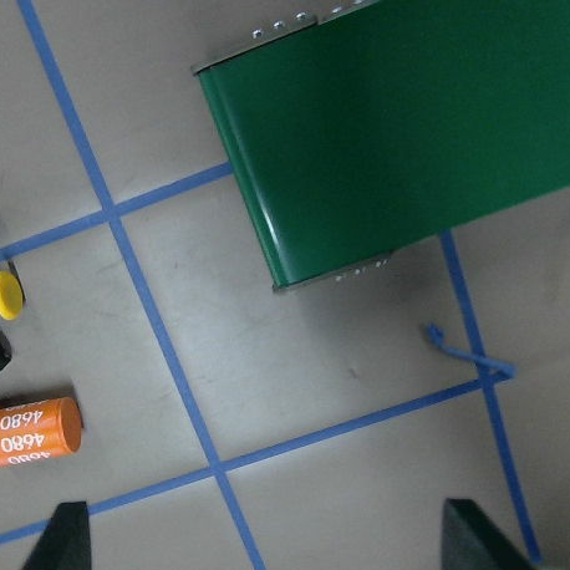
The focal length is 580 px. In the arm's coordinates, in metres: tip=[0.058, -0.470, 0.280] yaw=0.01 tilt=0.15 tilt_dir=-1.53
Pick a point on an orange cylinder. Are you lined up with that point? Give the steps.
Orange cylinder: at (39, 429)
Where the gripper would land: (237, 277)
Error right in the image ≈ -0.151 m
Error up in the image ≈ -0.107 m
Image right, in the arm's axes = (cos(yaw), sin(yaw)) = (cos(0.01), sin(0.01)) = (1.000, 0.010)
Image up, in the arm's axes = (-sin(yaw), cos(yaw)) = (-0.010, 1.000)
Move = error right × image right + error up × image up = -0.151 × (1.000, 0.010) + (-0.107) × (-0.010, 1.000) = (-0.150, -0.109) m
Goal = tip + move = (0.058, -0.470) + (-0.150, -0.109) = (-0.092, -0.579) m
Distance to move = √((-0.150)² + (-0.109)²) = 0.185 m
Lined up (within 0.02 m)? 0.185 ≥ 0.02, so no
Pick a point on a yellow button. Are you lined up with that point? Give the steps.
Yellow button: at (5, 293)
Where the gripper would land: (237, 277)
Error right in the image ≈ -0.173 m
Error up in the image ≈ -0.005 m
Image right, in the arm's axes = (cos(yaw), sin(yaw)) = (cos(0.01), sin(0.01)) = (1.000, 0.010)
Image up, in the arm's axes = (-sin(yaw), cos(yaw)) = (-0.010, 1.000)
Move = error right × image right + error up × image up = -0.173 × (1.000, 0.010) + (-0.005) × (-0.010, 1.000) = (-0.173, -0.007) m
Goal = tip + move = (0.058, -0.470) + (-0.173, -0.007) = (-0.115, -0.477) m
Distance to move = √((-0.173)² + (-0.007)²) = 0.173 m
Lined up (within 0.02 m)? 0.173 ≥ 0.02, so no
